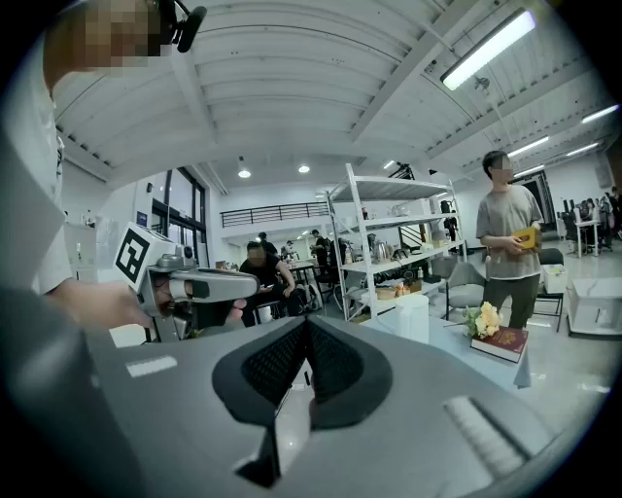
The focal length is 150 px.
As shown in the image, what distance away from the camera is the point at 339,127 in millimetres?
1758

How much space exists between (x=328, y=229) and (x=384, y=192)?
625.0 centimetres

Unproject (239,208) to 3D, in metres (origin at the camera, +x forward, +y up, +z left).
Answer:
(7.095, 1.855, 3.514)

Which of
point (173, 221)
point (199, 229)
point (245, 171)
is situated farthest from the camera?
point (245, 171)

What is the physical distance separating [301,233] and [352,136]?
20.314 ft

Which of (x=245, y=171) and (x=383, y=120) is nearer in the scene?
(x=383, y=120)

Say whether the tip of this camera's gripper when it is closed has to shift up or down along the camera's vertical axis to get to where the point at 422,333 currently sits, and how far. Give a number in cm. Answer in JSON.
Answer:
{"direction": "down", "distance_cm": 28.9}

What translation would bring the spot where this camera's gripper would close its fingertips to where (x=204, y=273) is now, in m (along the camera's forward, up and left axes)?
(0.056, 0.016, 0.123)

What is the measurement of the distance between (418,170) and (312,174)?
18.811 ft

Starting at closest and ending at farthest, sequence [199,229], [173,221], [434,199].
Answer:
[434,199]
[173,221]
[199,229]

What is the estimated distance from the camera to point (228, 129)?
4.691 ft

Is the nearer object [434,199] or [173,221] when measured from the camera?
[434,199]

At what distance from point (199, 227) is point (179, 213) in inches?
54.83

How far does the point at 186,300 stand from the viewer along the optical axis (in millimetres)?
141

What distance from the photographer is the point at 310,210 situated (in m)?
7.77

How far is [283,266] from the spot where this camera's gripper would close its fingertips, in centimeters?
166.1

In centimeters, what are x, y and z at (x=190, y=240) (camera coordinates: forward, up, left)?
(451.6, 13.9, 421.9)

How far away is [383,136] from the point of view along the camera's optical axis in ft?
6.39

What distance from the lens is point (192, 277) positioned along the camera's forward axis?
0.465ft

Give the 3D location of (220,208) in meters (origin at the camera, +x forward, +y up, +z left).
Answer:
(6.895, 1.868, 4.548)

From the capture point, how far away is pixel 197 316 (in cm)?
17.2

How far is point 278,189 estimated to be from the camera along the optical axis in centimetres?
744.3

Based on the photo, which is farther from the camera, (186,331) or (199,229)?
(199,229)

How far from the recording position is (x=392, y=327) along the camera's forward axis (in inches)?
27.95

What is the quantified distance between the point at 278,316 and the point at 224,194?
24.038 ft

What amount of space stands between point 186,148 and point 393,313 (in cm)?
270.1

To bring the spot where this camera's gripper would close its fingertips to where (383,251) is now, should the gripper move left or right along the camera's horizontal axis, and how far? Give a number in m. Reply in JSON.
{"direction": "right", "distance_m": 0.743}
